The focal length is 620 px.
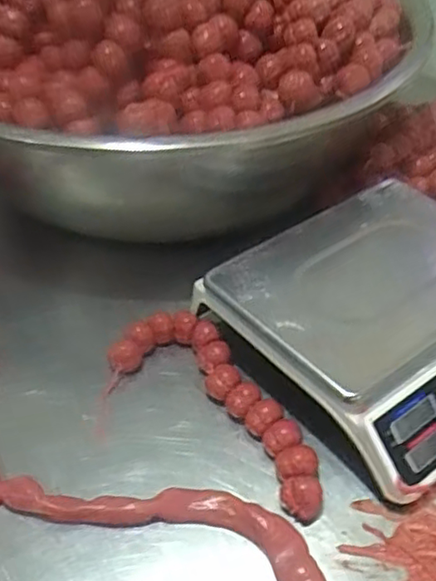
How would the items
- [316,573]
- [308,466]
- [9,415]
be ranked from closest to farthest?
[316,573] < [308,466] < [9,415]

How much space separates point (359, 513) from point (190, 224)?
0.448 meters

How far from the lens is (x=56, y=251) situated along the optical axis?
887 mm

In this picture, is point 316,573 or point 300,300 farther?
point 300,300

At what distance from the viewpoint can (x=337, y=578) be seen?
52.8cm

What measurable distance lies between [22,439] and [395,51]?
655mm

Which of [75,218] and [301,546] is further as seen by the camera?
[75,218]

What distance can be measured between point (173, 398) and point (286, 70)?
38.0 cm

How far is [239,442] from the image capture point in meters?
0.632

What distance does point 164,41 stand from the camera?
0.709m

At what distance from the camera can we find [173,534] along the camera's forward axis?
0.552 metres

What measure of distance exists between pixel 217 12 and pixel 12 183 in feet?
1.042

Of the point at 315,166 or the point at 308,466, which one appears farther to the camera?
the point at 315,166

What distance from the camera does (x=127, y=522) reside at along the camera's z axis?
0.555 metres

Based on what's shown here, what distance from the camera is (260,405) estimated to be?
63.8 centimetres

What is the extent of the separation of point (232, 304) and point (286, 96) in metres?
0.244

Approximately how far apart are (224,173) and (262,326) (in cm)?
22.6

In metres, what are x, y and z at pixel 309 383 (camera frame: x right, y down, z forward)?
(0.091, 0.094, 0.605)

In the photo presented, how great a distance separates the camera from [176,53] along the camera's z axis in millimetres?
713

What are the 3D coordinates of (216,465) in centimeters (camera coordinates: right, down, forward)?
(-0.2, 18.0, 61.1)

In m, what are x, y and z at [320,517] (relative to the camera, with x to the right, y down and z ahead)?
(0.100, 0.220, 0.567)

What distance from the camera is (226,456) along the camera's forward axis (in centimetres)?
62.0

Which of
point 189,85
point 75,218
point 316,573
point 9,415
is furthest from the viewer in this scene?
point 75,218
